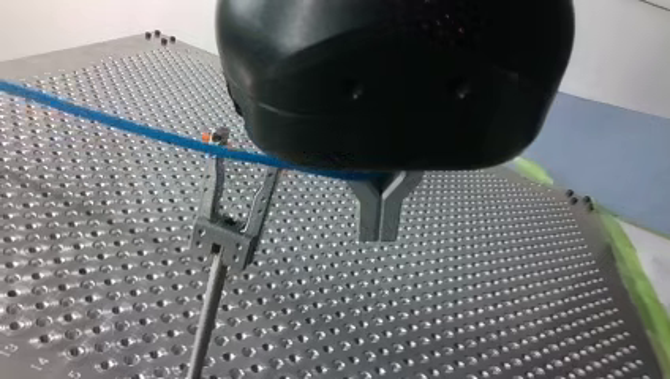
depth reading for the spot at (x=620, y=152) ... 104.6 centimetres.
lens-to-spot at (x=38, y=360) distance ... 27.2 centimetres.
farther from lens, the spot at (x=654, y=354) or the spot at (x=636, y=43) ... The spot at (x=636, y=43).
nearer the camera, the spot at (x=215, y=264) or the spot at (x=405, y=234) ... The spot at (x=215, y=264).
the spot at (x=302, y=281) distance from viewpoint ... 40.7 centimetres.
